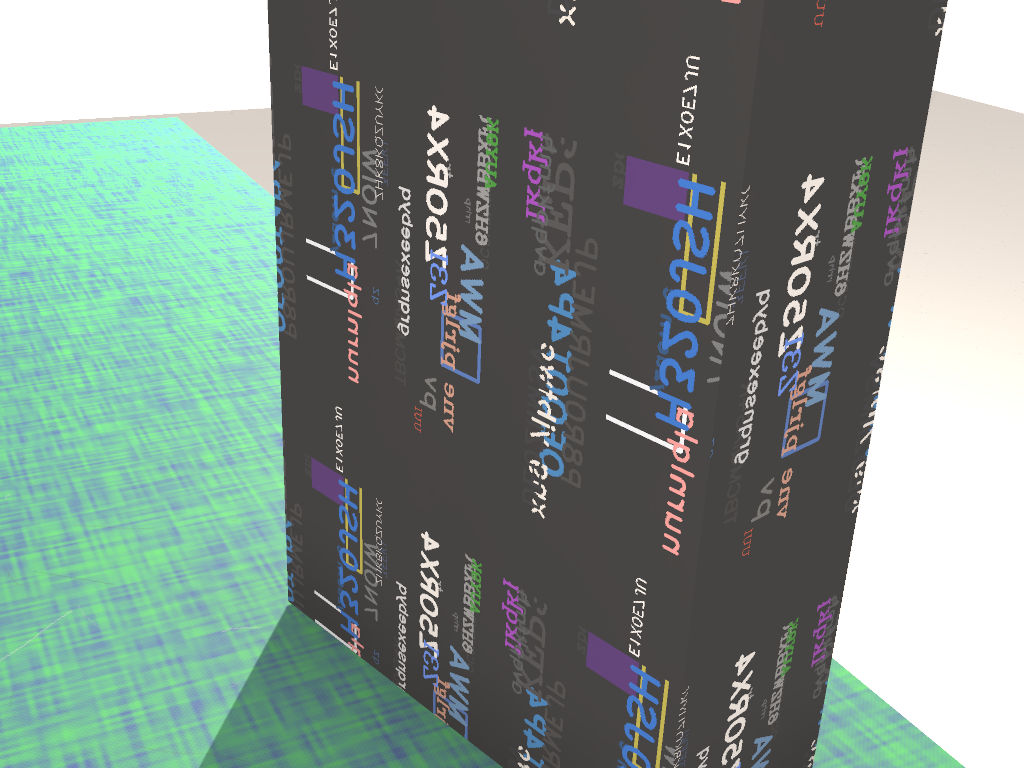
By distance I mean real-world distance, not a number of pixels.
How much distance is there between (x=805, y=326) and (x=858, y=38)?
0.056 m

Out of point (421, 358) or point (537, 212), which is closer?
point (537, 212)

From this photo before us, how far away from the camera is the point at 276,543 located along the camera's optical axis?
41.7cm

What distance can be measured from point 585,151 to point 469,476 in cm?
9.0

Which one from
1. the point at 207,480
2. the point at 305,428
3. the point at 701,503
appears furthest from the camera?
the point at 207,480

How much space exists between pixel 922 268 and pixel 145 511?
3175mm

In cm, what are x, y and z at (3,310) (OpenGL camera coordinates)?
(-24.2, 3.5, -59.8)

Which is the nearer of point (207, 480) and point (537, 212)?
point (537, 212)

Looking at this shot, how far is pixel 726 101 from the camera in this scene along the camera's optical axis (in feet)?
0.718

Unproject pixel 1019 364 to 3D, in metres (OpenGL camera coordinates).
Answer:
(1.108, 0.043, -2.750)

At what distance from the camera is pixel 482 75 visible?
263mm

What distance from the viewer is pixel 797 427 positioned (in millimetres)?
262

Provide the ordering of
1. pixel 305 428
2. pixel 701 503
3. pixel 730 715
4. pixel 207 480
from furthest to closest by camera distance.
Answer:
pixel 207 480 > pixel 305 428 > pixel 730 715 > pixel 701 503

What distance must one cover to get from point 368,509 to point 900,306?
2.904 metres

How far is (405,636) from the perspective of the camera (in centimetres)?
34.0

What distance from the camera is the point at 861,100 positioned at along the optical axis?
0.781ft

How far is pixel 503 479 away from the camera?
0.957 ft

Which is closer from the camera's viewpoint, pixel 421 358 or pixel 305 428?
pixel 421 358

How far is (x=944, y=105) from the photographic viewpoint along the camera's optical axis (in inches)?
214.88

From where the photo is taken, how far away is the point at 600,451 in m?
0.265

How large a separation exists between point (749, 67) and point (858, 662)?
163.3cm

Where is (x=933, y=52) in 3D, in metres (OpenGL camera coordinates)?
(0.084, 0.066, -0.250)

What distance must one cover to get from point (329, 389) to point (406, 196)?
0.069 m
